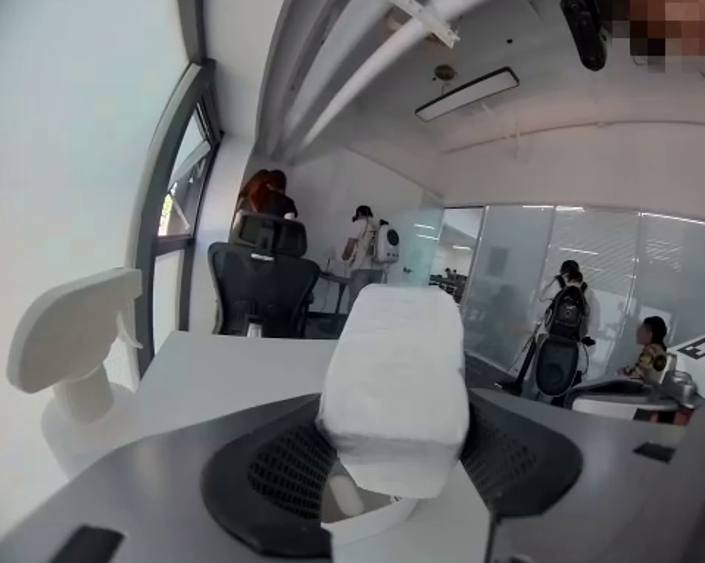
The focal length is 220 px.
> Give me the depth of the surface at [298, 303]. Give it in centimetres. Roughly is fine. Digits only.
115
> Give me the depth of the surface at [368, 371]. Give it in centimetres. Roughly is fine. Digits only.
8
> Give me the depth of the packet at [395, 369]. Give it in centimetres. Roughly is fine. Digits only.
8
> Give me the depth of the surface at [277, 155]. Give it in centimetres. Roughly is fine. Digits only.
253
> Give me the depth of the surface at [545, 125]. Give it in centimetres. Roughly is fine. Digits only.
197
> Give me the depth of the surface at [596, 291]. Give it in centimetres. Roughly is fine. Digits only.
155
